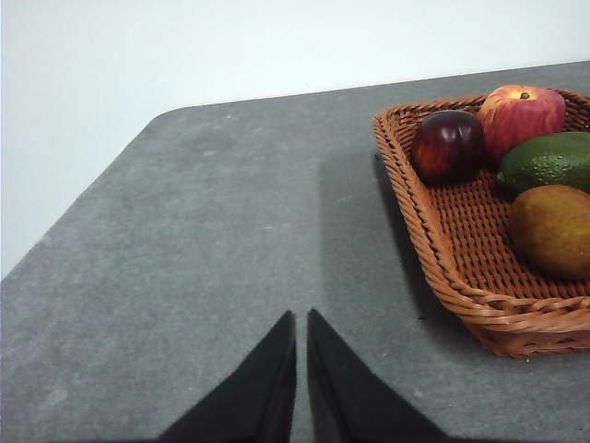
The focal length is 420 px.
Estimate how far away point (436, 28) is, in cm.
65.1
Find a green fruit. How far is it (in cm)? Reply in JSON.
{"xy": [548, 159], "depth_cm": 31.1}
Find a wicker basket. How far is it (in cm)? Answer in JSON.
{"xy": [430, 225], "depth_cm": 25.3}
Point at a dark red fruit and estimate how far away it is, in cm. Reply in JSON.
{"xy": [447, 146], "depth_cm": 34.8}
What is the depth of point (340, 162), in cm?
47.3
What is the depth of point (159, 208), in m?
0.43
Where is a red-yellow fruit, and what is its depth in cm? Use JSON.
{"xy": [521, 114], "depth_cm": 34.4}
